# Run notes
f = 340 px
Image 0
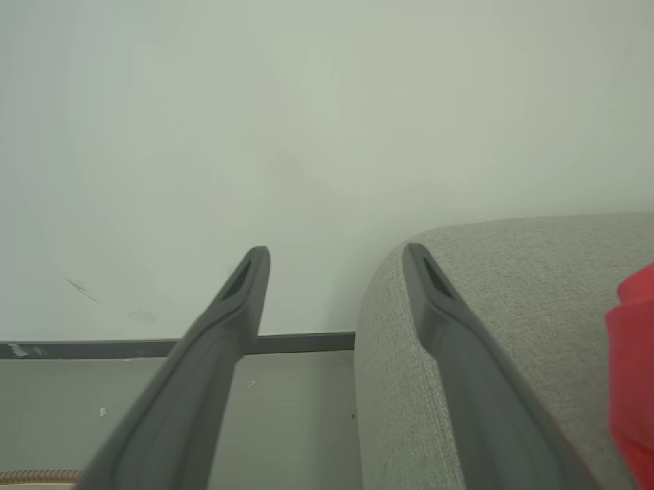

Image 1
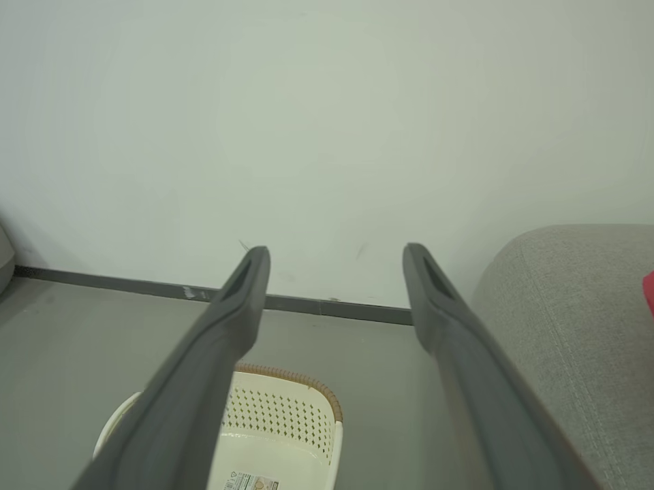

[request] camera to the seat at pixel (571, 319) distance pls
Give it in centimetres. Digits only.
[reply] 29.5
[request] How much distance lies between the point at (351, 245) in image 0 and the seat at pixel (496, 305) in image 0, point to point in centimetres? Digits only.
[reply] 26.9
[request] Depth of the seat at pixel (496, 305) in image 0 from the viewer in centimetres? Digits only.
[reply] 23.0
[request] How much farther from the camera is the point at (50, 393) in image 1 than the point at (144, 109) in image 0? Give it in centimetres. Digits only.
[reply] 27.6
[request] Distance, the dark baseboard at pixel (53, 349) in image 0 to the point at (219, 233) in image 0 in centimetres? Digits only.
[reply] 45.0
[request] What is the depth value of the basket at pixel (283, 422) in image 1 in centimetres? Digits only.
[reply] 53.3
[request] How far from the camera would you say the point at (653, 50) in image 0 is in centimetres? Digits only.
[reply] 34.0
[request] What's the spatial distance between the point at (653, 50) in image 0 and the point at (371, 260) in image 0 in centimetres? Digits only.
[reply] 38.7
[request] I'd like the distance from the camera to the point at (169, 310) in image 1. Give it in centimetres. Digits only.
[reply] 84.2
